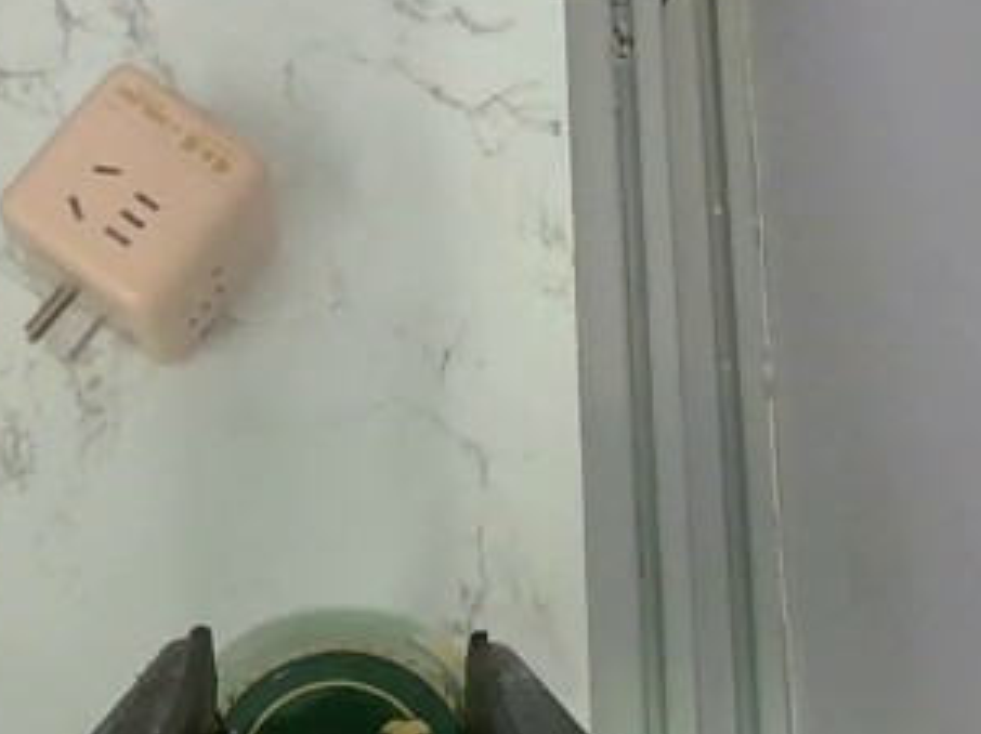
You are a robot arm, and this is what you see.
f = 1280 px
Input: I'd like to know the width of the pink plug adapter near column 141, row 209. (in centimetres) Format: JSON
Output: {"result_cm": 6.8}
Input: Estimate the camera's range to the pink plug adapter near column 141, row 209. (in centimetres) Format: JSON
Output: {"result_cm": 34.5}
